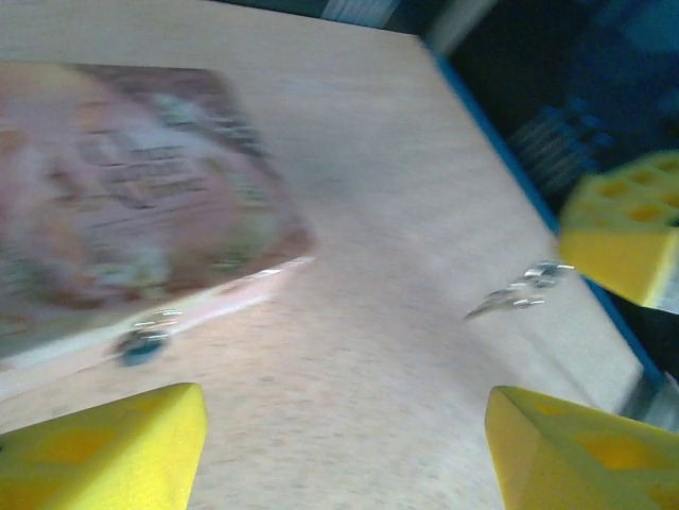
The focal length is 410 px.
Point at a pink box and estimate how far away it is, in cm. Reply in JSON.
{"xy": [117, 191], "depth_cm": 24.4}
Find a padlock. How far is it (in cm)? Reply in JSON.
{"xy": [140, 341], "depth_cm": 25.0}
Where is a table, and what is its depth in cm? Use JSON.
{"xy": [371, 213], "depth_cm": 48.5}
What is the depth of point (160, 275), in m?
0.23
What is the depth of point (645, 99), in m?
0.62
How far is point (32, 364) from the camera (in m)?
0.20
